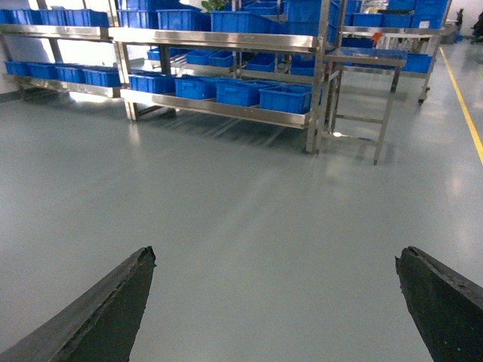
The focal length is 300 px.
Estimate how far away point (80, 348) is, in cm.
6.2
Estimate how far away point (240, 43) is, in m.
2.189
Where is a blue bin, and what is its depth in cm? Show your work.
Position in the image: (289, 98)
Opposite edges: (260, 97), (310, 100)
Apparent span = √((310 - 260)² + (100 - 97)²) = 50 px
Physical span ≈ 40.0 cm
Depth = focal length × physical span / apparent span = 300 × 40.0 / 50 = 240.0 cm
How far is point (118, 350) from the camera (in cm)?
7.9
